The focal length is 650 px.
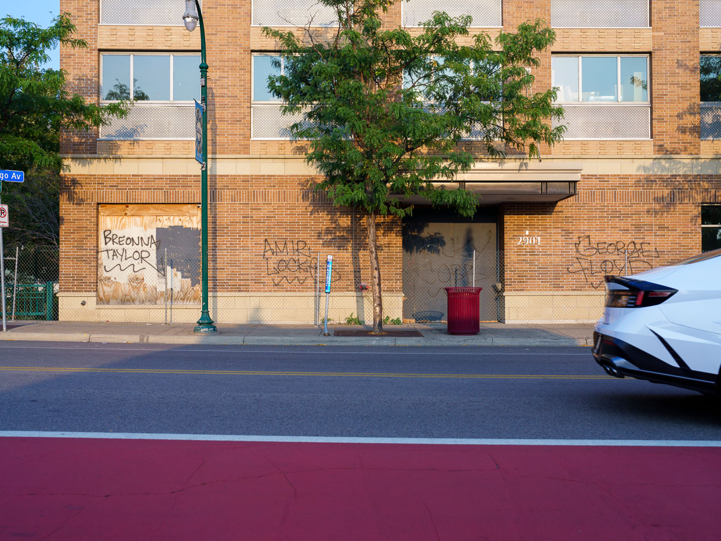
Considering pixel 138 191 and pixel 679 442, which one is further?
pixel 138 191

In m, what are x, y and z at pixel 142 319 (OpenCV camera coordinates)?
(-5.82, 1.31, 17.44)

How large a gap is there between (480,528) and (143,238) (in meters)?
15.6

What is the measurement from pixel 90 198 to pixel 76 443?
44.2 ft

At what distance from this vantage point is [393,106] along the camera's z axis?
13384 millimetres

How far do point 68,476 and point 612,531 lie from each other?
3413 mm

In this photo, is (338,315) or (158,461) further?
(338,315)

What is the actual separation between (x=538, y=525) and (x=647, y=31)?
17319 mm

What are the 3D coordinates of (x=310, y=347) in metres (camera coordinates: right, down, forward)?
(-1.01, 1.55, 13.17)

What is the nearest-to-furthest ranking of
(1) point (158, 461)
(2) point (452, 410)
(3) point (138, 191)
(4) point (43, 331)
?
(1) point (158, 461) → (2) point (452, 410) → (4) point (43, 331) → (3) point (138, 191)

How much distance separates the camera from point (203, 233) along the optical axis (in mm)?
14822

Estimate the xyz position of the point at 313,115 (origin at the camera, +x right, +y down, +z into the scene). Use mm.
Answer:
(-1074, -3517, 14881)

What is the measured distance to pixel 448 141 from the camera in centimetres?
1411

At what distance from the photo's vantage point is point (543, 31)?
46.5 feet

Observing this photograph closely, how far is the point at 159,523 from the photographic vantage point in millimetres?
3590

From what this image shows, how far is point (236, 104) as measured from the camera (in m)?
17.4

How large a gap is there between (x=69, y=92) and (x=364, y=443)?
14.3 metres

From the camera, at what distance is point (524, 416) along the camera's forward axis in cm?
623

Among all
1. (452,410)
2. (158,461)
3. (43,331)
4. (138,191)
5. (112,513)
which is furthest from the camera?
(138,191)

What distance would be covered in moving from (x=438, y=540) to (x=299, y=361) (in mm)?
7209

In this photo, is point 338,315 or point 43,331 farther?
point 338,315

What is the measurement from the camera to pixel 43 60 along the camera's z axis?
14909 mm

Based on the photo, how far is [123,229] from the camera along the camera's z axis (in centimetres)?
1754
